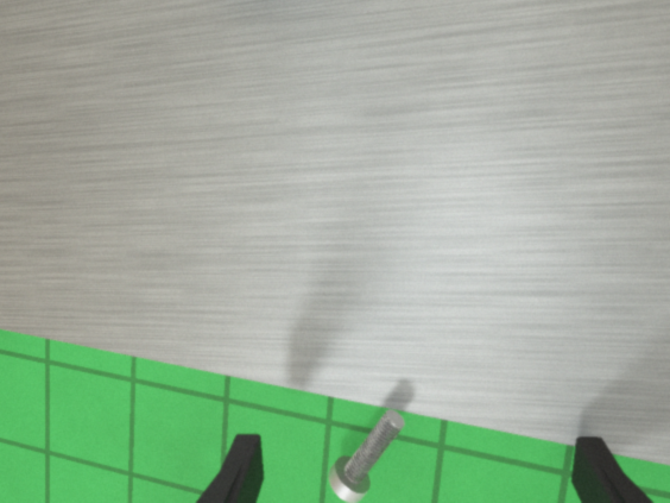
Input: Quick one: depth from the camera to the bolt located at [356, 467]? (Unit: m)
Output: 0.162 metres.
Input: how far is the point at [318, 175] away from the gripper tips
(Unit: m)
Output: 0.102 metres.
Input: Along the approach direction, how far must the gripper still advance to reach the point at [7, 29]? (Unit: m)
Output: 0.067 metres.
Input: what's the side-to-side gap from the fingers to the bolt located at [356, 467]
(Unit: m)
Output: 0.020 metres to the left.
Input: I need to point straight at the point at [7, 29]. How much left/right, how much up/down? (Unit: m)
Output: 0.164 metres to the left, 0.144 metres up.
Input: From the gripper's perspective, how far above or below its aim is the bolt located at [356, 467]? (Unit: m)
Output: 0.010 metres down.
